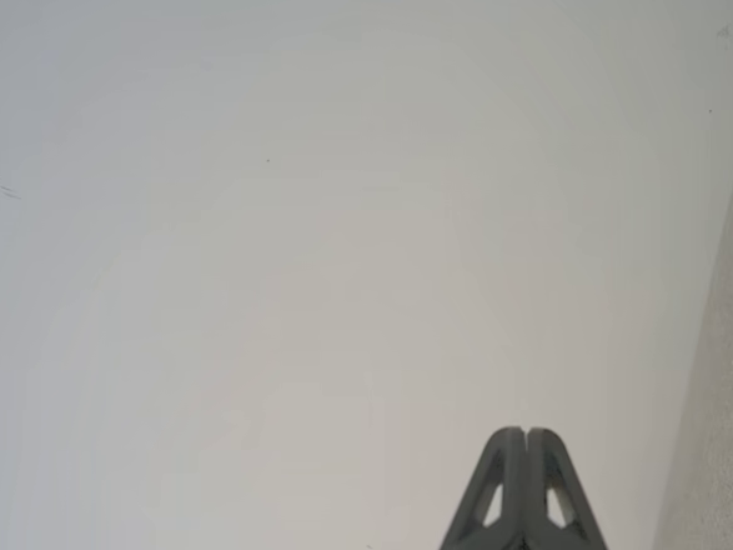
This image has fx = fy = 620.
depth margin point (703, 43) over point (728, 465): 0.20 meters.
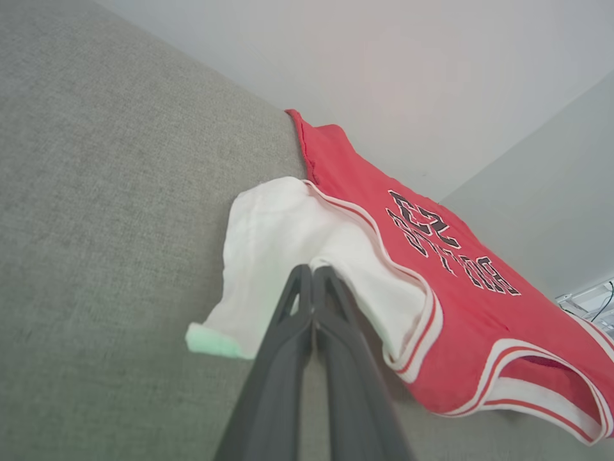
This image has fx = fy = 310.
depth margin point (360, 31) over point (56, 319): 0.35 meters.
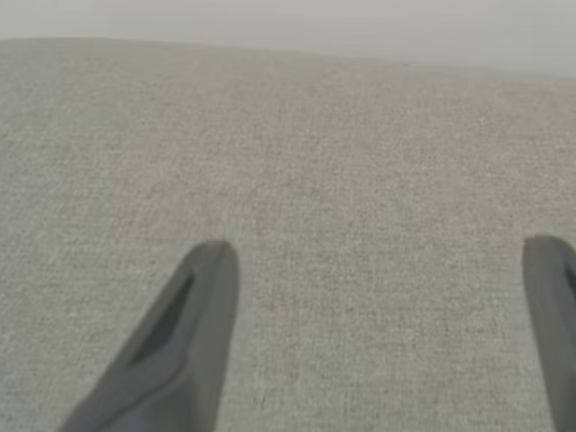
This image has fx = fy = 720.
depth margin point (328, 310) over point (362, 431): 0.04 meters.
